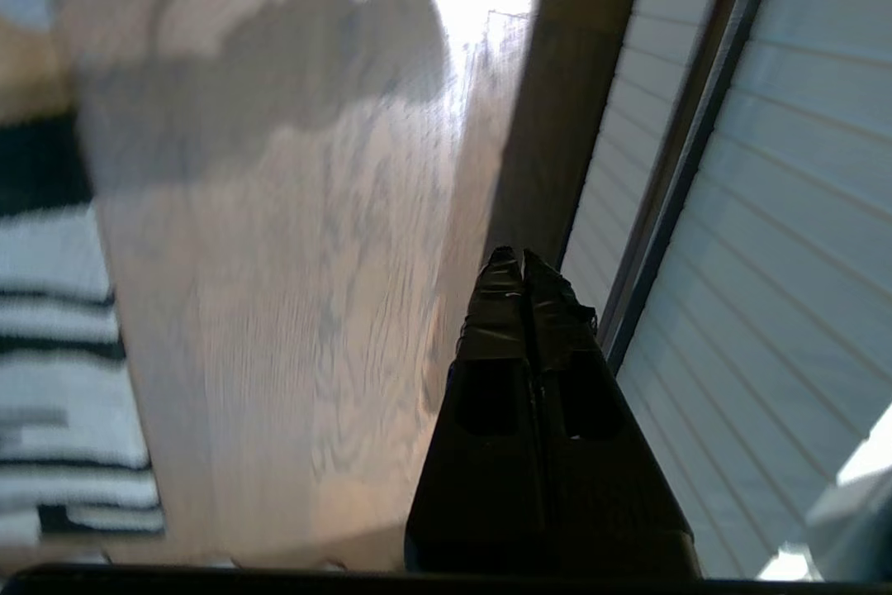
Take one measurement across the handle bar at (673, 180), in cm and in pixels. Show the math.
True size ≈ 2.1 cm
Opposite edges: (651, 173), (689, 186)
Size in the image = √((689 − 651)² + (186 − 173)²) = 40 px
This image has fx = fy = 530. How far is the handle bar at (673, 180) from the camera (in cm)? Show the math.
Depth = focal length × true size / size in the image = 530 × 2.1 / 40 = 27.8 cm
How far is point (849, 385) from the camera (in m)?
0.180
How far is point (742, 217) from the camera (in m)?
0.237
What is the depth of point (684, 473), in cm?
26.4
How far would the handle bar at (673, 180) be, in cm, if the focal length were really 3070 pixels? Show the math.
Depth = focal length × true size / size in the image = 3070 × 2.1 / 40 = 161.2 cm
